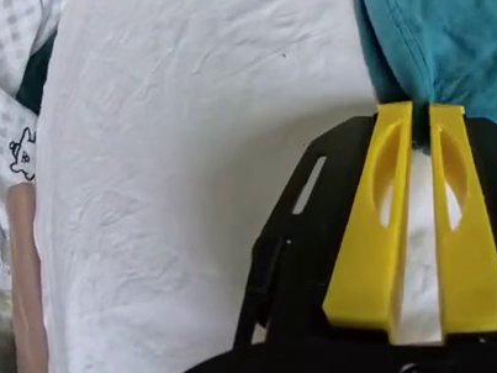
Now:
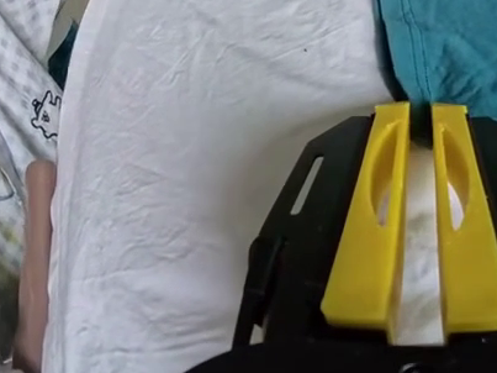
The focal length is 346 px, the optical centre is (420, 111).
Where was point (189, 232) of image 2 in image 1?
[181, 261]
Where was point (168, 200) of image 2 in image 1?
[156, 224]
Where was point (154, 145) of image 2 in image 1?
[135, 165]
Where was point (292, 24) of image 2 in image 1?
[269, 27]
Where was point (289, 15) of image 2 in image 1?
[265, 17]
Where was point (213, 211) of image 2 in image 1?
[204, 235]
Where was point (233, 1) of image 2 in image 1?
[205, 3]
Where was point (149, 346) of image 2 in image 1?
out of view
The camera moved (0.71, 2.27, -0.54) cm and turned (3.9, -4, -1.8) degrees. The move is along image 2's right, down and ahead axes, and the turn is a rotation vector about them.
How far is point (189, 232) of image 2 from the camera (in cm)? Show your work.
Same point in image 1: (181, 261)
Lens distortion: too large to triangulate
Depth ≈ 19.1 cm
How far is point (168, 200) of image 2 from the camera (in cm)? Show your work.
Same point in image 1: (156, 224)
Lens distortion: too large to triangulate
Depth ≈ 20.3 cm
